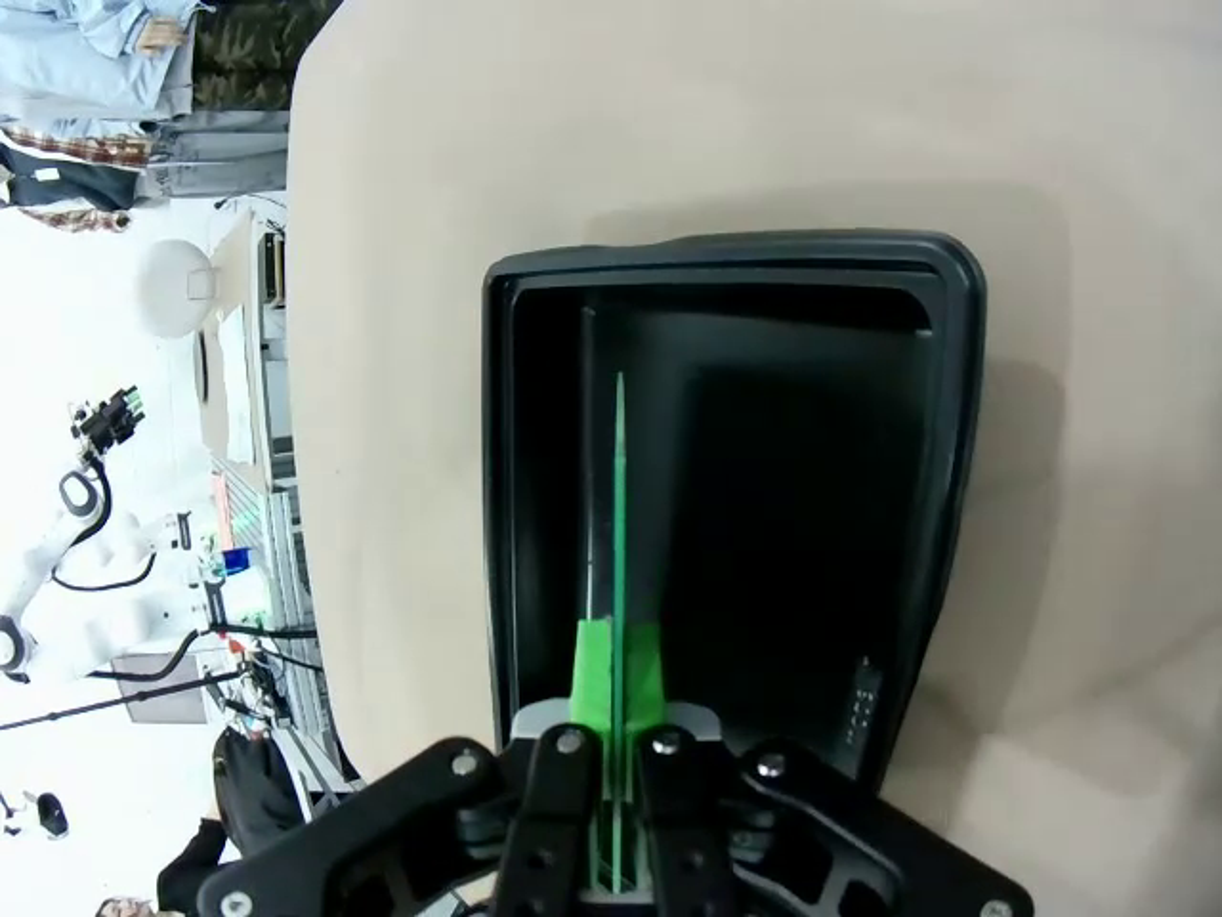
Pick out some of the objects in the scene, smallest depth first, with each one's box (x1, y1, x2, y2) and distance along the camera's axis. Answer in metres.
1. black plastic tray: [485, 231, 985, 787], 0.148 m
2. camouflage clothing: [193, 0, 342, 111], 1.251 m
3. white round lamp: [136, 241, 216, 338], 1.432 m
4. plaid shirt: [0, 128, 153, 233], 1.521 m
5. gray jeans: [143, 111, 288, 199], 1.704 m

